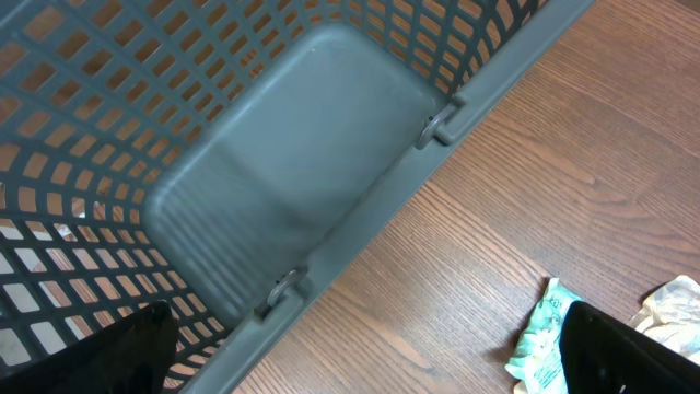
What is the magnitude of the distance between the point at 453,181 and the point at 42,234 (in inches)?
16.01

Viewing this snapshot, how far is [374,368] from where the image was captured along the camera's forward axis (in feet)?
1.29

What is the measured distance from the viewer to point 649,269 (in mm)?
380

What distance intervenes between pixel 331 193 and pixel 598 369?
14.04 inches

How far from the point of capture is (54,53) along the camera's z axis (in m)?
0.27

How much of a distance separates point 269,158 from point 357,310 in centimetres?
21.0

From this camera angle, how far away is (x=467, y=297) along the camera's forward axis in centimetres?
39.7

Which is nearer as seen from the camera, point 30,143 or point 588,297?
point 30,143

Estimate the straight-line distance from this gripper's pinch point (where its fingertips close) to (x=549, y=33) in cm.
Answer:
14.8

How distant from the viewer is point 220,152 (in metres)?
0.44

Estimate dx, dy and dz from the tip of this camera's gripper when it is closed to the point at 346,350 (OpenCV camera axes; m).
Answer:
(-0.006, 0.139, 0.307)

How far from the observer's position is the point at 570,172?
1.355 feet

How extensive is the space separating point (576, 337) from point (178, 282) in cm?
40.0

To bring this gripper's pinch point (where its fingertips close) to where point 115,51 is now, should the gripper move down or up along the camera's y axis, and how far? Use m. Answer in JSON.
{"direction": "up", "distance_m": 0.159}

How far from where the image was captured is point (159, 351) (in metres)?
0.08

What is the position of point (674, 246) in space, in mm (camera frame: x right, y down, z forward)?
(351, 53, 383)

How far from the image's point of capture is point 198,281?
1.351 ft

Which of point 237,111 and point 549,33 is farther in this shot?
point 237,111

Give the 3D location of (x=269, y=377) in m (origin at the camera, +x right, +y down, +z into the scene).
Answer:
(-0.095, 0.206, 0.406)

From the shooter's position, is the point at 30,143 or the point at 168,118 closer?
the point at 30,143

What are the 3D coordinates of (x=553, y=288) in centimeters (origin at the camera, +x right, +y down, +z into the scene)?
(21.8, 9.8, 38.1)

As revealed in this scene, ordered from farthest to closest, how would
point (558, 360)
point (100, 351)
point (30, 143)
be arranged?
point (558, 360), point (30, 143), point (100, 351)

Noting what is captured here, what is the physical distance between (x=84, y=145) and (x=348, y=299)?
0.31 metres

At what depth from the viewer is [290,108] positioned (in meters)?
0.45

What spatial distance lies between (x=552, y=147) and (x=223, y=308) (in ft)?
1.41

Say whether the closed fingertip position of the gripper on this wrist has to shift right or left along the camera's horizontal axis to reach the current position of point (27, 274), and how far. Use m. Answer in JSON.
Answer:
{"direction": "left", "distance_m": 0.230}

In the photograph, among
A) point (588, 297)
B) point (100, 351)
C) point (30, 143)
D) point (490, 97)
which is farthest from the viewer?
point (588, 297)
